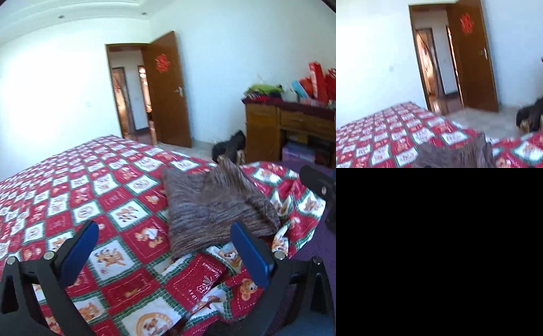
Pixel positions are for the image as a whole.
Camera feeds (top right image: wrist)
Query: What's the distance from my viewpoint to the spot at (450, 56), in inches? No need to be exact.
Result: 192
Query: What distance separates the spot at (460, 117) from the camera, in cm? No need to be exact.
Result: 279
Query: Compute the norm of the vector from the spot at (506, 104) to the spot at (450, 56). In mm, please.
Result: 2839
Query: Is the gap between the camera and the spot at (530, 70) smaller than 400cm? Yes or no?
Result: yes
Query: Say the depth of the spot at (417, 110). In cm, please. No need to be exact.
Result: 119
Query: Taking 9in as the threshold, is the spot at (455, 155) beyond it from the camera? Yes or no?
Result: yes
